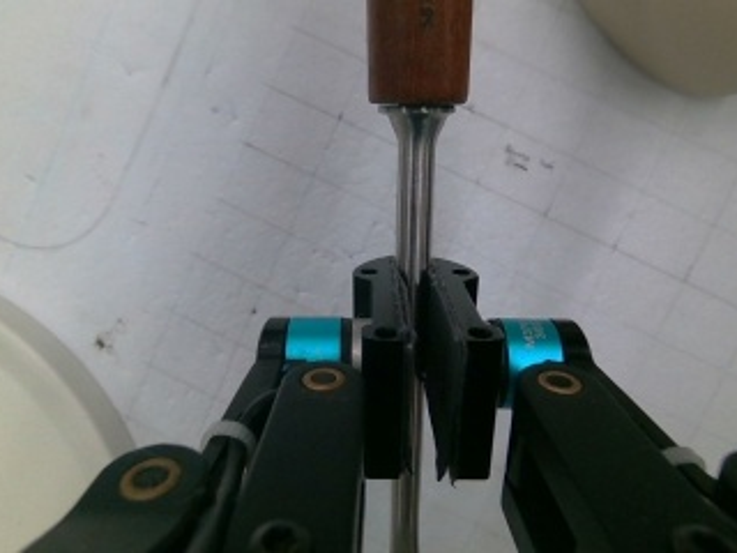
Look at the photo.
what's the real distance the shank at [408, 187] to the handle at [420, 47]
24mm
what's the real distance point [192, 206] to point [194, 438]
76mm
what's the real distance point [475, 33] to point [332, 395]
130mm
what's the real distance point [399, 114] to point [494, 238]
78mm
is point [192, 206] closer than 300mm to the camera
Return a boolean.
True
